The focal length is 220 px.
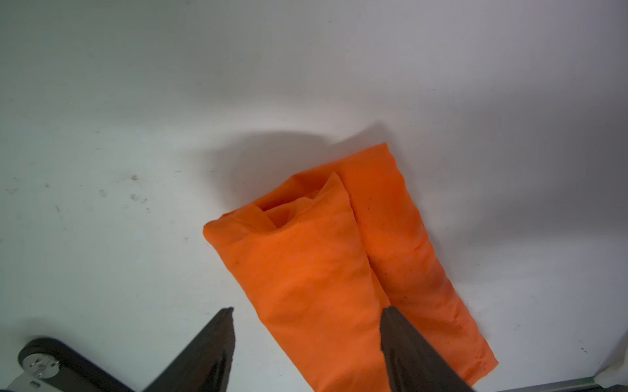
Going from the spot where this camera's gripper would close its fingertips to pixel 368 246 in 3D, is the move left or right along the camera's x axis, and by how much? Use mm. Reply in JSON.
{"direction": "right", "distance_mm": 48}

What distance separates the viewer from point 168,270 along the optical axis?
0.642 ft

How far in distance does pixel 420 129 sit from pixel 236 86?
0.150 m

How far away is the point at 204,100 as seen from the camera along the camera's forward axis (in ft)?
0.524

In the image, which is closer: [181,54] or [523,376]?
[181,54]

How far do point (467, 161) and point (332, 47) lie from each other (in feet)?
0.496

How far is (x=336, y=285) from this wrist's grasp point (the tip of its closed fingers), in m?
0.070

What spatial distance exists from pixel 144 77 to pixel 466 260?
12.80 inches

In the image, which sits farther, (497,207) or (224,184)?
(497,207)

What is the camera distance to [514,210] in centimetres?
22.2

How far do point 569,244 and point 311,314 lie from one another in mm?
304

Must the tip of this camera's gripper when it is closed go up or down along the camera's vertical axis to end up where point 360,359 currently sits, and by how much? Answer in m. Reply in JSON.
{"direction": "down", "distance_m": 0.074}

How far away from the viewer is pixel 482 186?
0.209 m

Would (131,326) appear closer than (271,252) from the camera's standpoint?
No

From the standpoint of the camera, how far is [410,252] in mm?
193

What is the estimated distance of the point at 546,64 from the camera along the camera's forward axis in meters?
0.183

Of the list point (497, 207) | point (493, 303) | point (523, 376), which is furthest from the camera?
point (523, 376)

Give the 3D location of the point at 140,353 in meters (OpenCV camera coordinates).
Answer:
(-0.171, 0.150, 0.219)

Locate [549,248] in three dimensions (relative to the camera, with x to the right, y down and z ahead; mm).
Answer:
(266, 57, 245)

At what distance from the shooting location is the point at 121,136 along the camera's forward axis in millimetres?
160

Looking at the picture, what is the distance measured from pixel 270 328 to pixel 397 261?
0.118m

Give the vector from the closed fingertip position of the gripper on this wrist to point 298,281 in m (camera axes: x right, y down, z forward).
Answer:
(-0.010, 0.009, 0.062)

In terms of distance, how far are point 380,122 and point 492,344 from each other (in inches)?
12.24

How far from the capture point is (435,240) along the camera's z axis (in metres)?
0.221

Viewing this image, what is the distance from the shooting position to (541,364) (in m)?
0.308

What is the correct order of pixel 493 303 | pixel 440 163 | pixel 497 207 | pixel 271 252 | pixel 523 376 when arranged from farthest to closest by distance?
pixel 523 376 > pixel 493 303 > pixel 497 207 > pixel 440 163 > pixel 271 252

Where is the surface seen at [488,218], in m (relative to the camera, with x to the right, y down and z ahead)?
(0.178, 0.023, 0.221)
